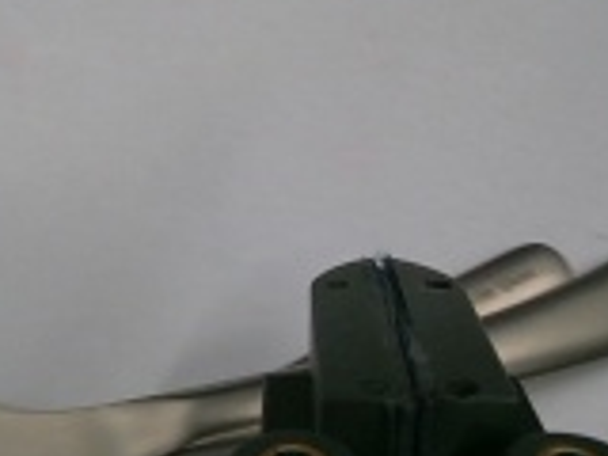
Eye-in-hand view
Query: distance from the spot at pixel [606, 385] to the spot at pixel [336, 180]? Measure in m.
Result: Around 0.067 m
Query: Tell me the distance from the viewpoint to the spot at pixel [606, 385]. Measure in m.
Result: Around 0.155 m
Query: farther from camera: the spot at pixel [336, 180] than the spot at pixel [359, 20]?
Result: No
